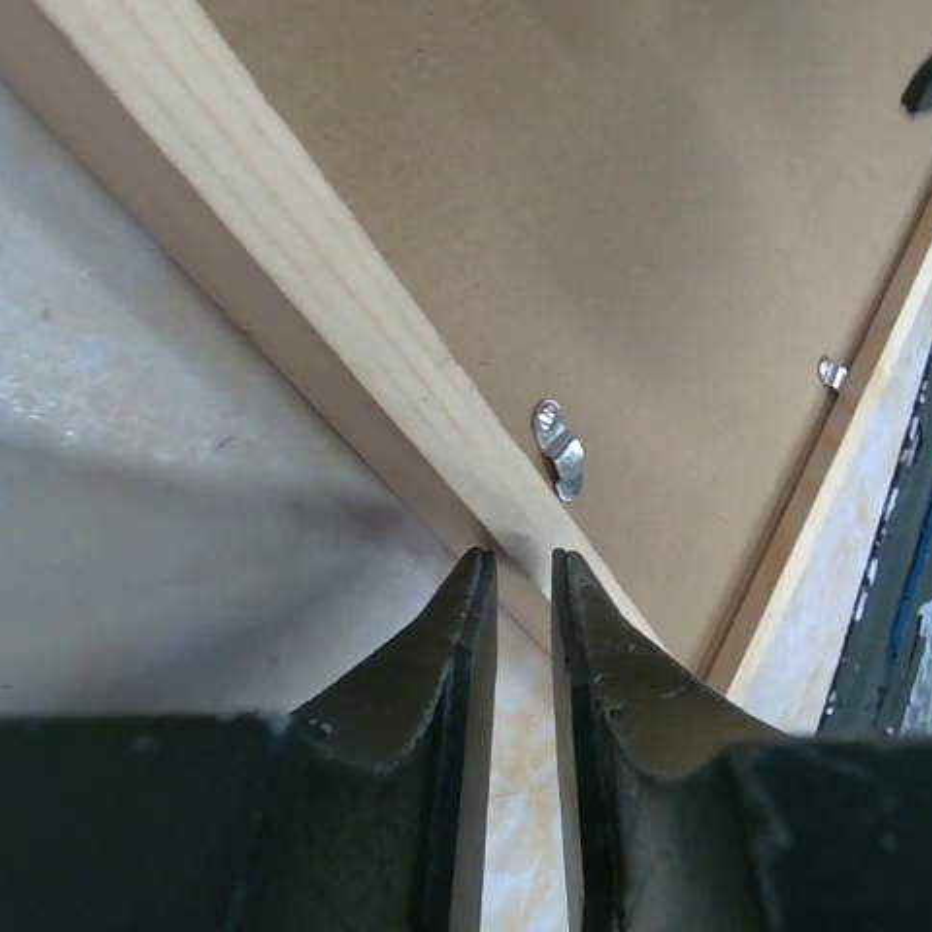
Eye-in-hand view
From the hand's current position, the brown backing board located at (633, 175) is to the right.
The lateral move that lines the hand up with the small metal clip located at (560, 445) is 0.7 cm right.
The gripper's remaining advance to be level with the small metal clip located at (560, 445) is 3.2 cm.
Depth-wise, along the approach, the brown backing board located at (633, 175) lies in front of the fingers by 7.9 cm.
